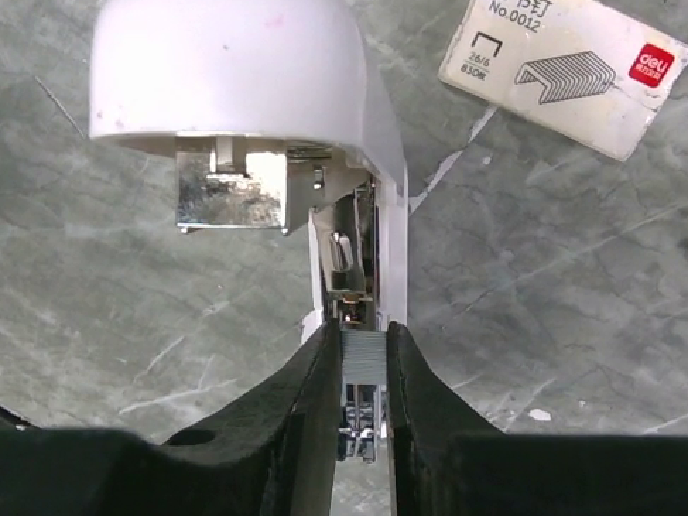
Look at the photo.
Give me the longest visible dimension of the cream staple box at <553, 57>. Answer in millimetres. 54mm
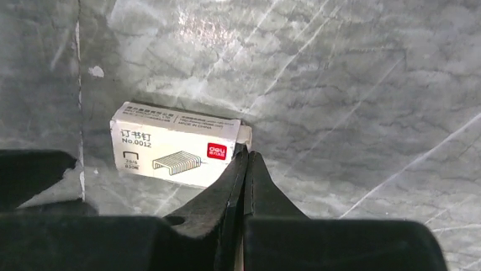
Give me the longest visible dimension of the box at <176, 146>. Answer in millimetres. 53mm
